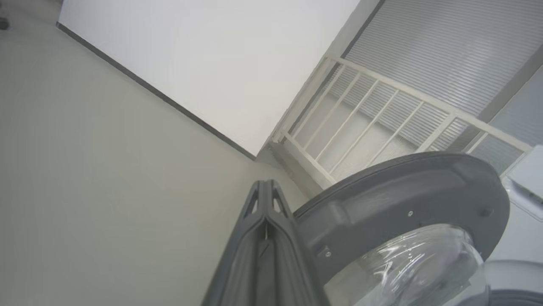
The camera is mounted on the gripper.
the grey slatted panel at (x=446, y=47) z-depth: 109.6 cm.
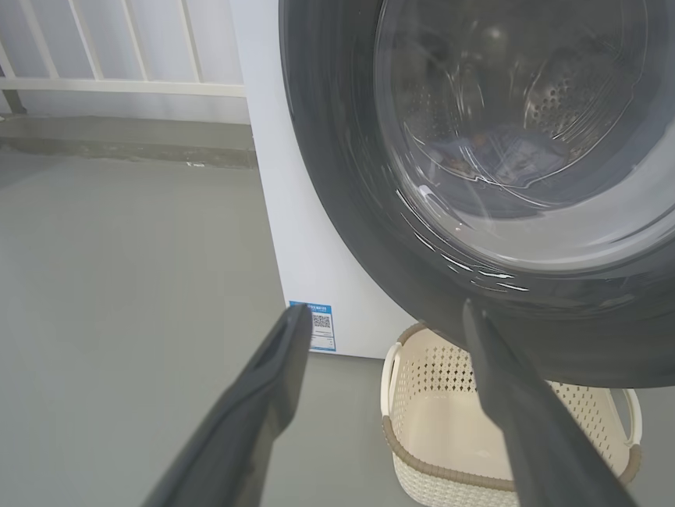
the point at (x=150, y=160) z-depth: 122.5 cm.
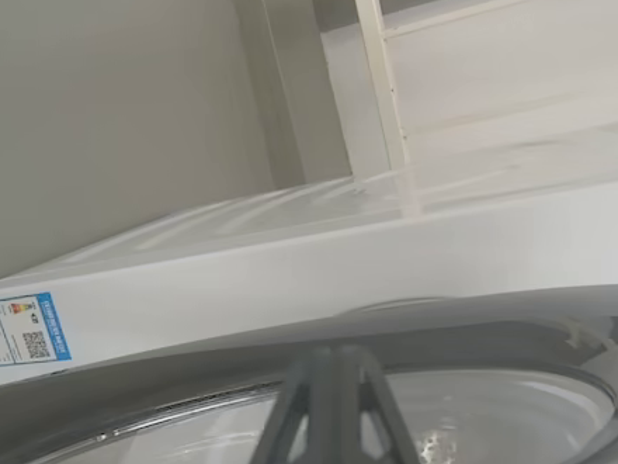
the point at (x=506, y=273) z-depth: 43.8 cm.
